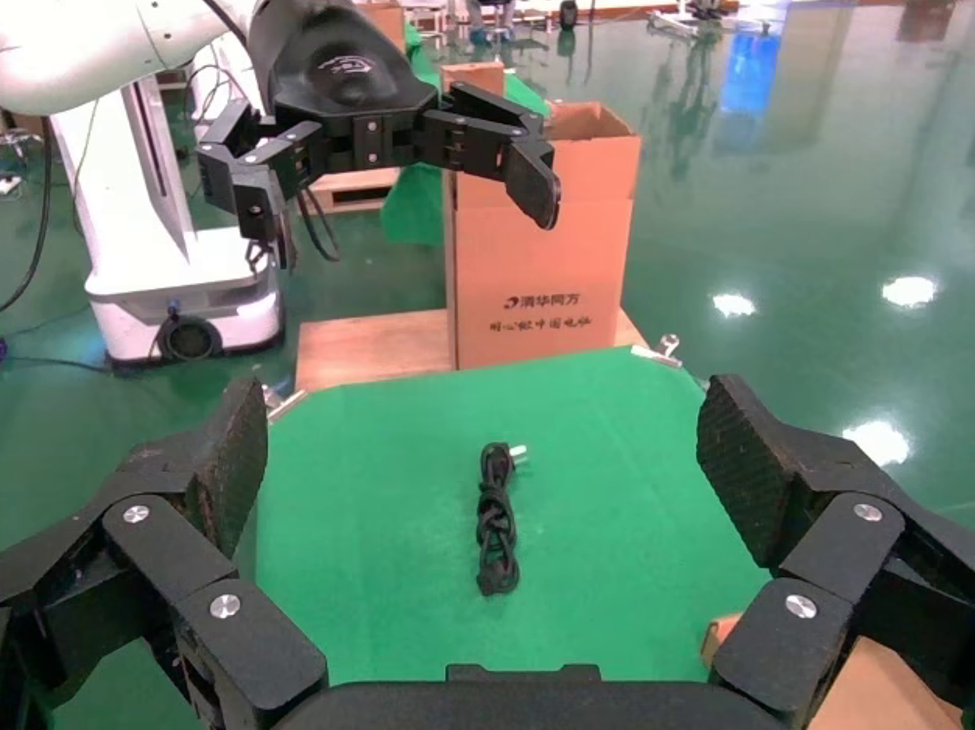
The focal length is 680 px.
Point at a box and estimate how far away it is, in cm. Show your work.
Position in the image: (533, 277)
Edge pixels: (445, 238), (628, 232)
Apparent size = √((628 − 445)² + (238 − 232)²) = 183 px
Physical size ≈ 41.6 cm
Distance = focal length × physical size ÷ apparent size = 680 × 41.6 ÷ 183 = 154.6 cm
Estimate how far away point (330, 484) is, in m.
0.816
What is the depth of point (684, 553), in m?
0.715
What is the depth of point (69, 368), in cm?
226.3
